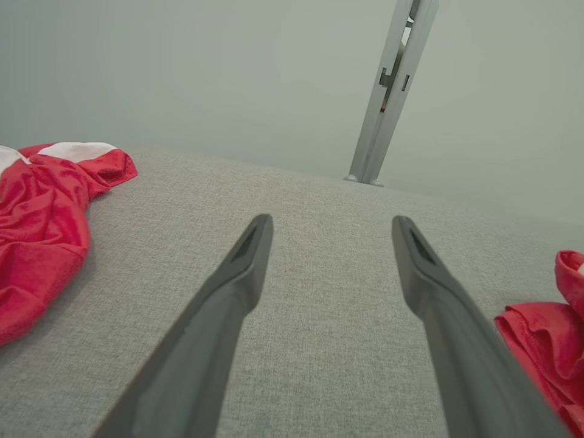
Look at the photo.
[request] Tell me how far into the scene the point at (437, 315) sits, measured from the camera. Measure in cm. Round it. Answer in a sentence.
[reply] The z-distance from the camera to the point at (437, 315) is 7cm.
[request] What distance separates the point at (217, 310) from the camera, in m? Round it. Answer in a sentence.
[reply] The estimated depth of the point at (217, 310) from the camera is 0.07m.
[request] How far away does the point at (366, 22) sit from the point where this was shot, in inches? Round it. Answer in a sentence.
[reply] From the lens, the point at (366, 22) is about 22in away.
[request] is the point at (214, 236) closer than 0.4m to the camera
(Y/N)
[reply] Y
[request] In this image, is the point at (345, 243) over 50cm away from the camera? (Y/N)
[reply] N
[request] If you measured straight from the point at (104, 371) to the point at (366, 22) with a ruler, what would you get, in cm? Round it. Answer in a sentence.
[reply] The actual distance between the point at (104, 371) and the point at (366, 22) is close to 66cm.
